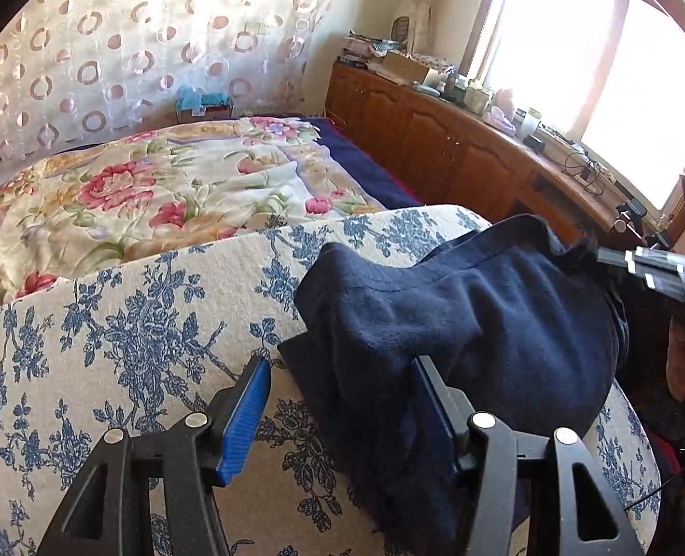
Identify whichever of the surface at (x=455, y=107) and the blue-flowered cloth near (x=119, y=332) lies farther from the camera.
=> the surface at (x=455, y=107)
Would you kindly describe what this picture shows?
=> Black gripper fingers are near a dark navy cloth on a flower-patterned surface, with floral bedding, a patterned curtain and a long wooden cabinet by a window behind.
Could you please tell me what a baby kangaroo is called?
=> A baby kangaroo is called a joey.
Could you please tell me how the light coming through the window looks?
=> Very bright and overexposed.
